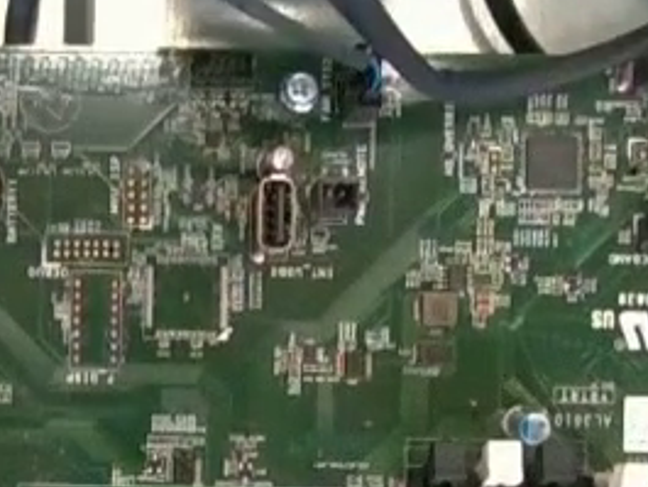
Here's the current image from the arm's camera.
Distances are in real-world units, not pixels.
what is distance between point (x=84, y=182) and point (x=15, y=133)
0.7 inches
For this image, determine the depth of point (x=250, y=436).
7.7 inches
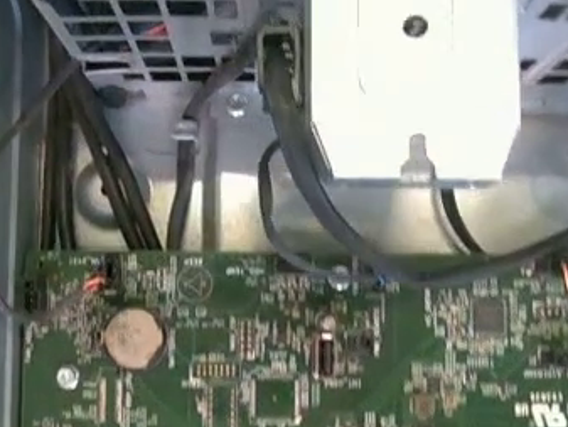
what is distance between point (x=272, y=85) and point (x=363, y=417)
4.7 inches
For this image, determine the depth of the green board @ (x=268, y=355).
9.0 inches
